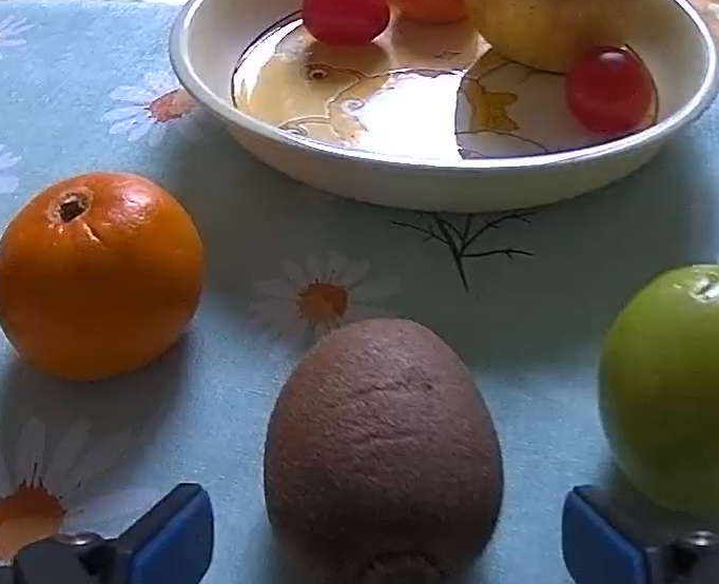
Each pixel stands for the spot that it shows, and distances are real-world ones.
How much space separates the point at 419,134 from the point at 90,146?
0.404ft

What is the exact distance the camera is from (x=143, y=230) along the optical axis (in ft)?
0.618

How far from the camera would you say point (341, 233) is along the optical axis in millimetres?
240

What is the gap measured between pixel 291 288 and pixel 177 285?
42mm

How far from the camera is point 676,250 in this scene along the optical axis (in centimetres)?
23.1

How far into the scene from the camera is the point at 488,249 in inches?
9.20

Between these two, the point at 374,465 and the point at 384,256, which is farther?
the point at 384,256

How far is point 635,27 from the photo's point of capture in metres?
0.286

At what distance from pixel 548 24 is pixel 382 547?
7.65 inches

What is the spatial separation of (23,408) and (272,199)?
0.338 ft

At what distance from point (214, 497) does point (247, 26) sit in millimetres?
205

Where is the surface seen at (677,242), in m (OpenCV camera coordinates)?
(0.099, -0.016, 0.233)

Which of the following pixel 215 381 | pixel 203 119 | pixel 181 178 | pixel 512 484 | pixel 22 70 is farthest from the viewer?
pixel 22 70

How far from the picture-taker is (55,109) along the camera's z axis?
0.305 m

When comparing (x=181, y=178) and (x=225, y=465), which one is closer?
(x=225, y=465)

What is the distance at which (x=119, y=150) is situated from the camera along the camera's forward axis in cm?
27.9

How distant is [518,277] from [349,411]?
9.1cm

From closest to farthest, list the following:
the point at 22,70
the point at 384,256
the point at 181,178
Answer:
the point at 384,256, the point at 181,178, the point at 22,70

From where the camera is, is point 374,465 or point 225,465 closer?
point 374,465

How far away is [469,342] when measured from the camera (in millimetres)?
209

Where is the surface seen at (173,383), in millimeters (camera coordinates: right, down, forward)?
(-49, 24, 203)

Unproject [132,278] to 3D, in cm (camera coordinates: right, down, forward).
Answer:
(-5.5, -0.3, 18.5)

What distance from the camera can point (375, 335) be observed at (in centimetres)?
16.9
